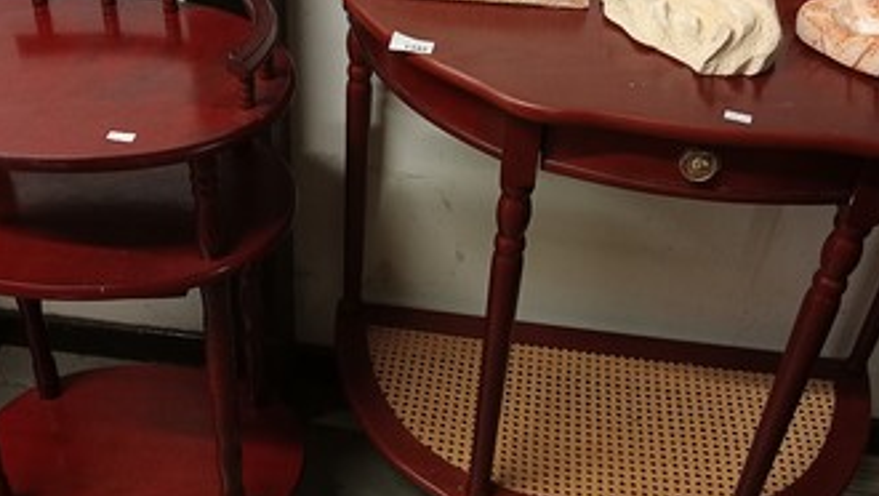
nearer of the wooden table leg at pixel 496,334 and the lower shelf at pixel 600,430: The wooden table leg
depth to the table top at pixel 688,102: 131.1 centimeters
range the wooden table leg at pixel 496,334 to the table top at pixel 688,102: 34.9 centimeters
